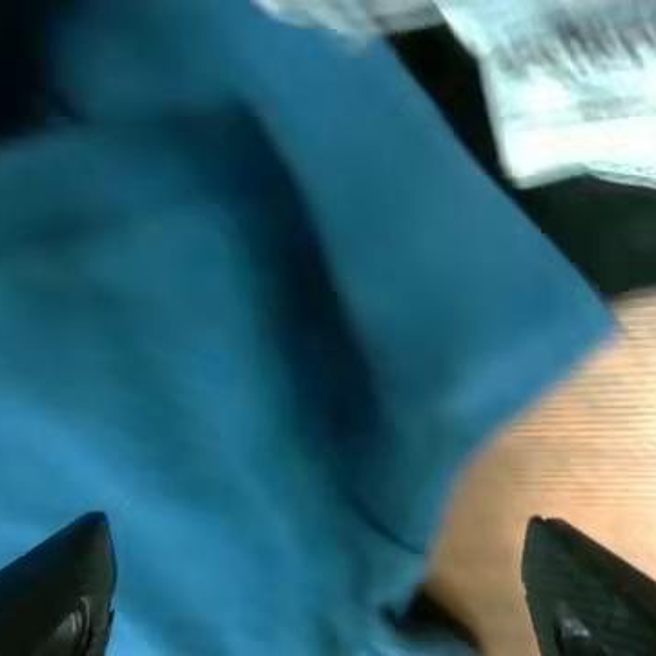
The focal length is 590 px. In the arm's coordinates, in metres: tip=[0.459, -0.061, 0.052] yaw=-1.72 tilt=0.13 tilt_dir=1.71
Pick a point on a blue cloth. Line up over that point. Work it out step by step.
Blue cloth: pixel (121, 328)
Where the gripper would land: (362, 363)
Gap right in the image ~ -0.063 m
Gap up in the image ~ 0.005 m
Image right, in the arm's axes = (cos(yaw), sin(yaw)) = (cos(-1.72), sin(-1.72)) = (-0.149, -0.989)
Image up, in the arm's axes = (-sin(yaw), cos(yaw)) = (0.989, -0.149)
Move = gap right * image right + gap up * image up = -0.063 * (-0.149, -0.989) + 0.005 * (0.989, -0.149) = (0.014, 0.062) m
Target = tip + move = (0.459, -0.061) + (0.014, 0.062) = (0.473, 0.001) m
Length of the move = sqrt(0.014**2 + 0.062**2) = 0.064 m
Lined up already (within 0.02 m)? 0.064 >= 0.02, so no
